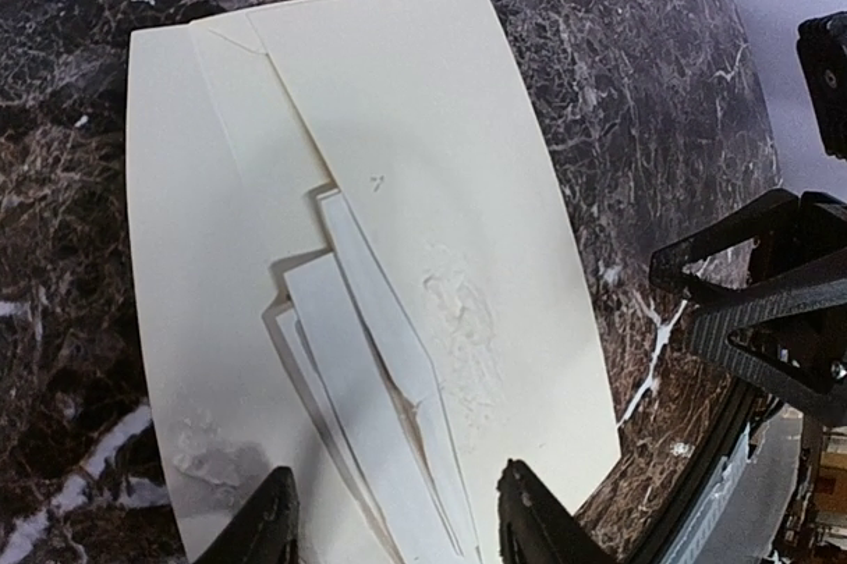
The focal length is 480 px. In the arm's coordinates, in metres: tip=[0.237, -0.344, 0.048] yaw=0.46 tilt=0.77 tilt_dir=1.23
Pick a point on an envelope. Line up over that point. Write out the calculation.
Envelope: at (381, 95)
Going straight down, the gripper lands at: (336, 447)
Error right in the picture ≈ 0.017 m
Error up in the picture ≈ 0.097 m
Picture right, in the arm's axes = (cos(yaw), sin(yaw)) = (cos(0.46), sin(0.46)) = (0.896, 0.444)
Picture up, in the arm's axes = (-sin(yaw), cos(yaw)) = (-0.444, 0.896)
Move = error right × picture right + error up × picture up = 0.017 × (0.896, 0.444) + 0.097 × (-0.444, 0.896) = (-0.028, 0.094) m
Goal = tip + move = (0.237, -0.344) + (-0.028, 0.094) = (0.209, -0.250) m
Length of the move = √((-0.028)² + 0.094²) = 0.098 m
Lined up before the move (within 0.02 m)? 0.098 ≥ 0.02, so no
